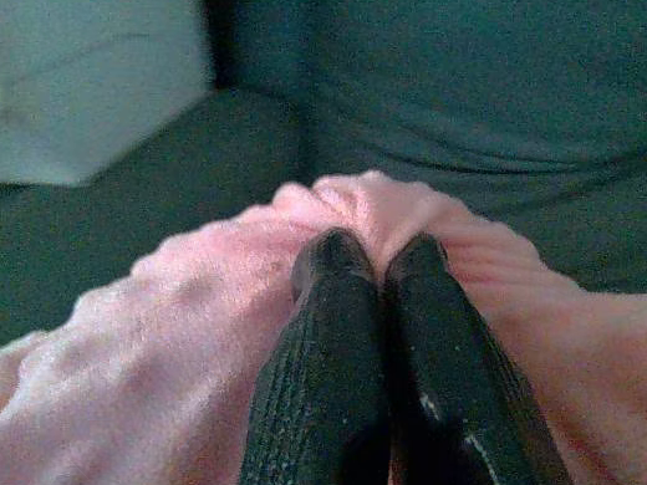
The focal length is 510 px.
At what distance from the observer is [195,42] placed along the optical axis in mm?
712

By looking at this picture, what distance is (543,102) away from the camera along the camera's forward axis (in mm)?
564

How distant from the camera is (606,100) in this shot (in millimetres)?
550

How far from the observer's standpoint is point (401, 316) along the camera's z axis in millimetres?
73

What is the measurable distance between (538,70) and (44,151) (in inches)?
21.15

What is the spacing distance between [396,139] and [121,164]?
336 millimetres

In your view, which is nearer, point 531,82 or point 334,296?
point 334,296

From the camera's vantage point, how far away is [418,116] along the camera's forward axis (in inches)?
24.21

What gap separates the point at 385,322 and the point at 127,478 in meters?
0.048

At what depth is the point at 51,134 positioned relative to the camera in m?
0.501

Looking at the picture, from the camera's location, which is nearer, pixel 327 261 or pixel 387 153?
pixel 327 261

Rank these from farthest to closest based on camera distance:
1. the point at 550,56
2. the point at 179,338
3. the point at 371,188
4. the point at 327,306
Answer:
1. the point at 550,56
2. the point at 371,188
3. the point at 179,338
4. the point at 327,306

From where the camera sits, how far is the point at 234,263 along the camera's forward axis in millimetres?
113

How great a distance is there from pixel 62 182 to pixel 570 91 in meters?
0.572

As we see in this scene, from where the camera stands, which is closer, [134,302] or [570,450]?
[570,450]

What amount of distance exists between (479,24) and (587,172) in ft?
0.711

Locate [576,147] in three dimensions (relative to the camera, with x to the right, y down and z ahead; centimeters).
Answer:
(29.7, -11.1, 57.8)

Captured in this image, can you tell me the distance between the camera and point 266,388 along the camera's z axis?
6.3cm

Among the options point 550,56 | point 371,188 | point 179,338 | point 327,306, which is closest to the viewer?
point 327,306

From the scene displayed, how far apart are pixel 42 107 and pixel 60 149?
5.0 centimetres

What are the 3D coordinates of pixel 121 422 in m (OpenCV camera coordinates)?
(-0.035, 0.031, 0.088)

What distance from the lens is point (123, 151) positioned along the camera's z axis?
0.607 m

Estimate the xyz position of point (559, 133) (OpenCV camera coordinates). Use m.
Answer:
(0.275, -0.127, 0.575)
